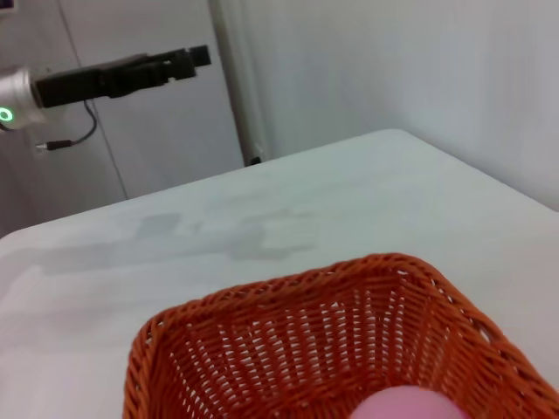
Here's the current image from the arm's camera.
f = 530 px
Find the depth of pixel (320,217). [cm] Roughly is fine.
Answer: 60 centimeters
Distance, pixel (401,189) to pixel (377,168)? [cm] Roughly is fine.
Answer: 7 centimeters
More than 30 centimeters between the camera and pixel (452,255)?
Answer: yes
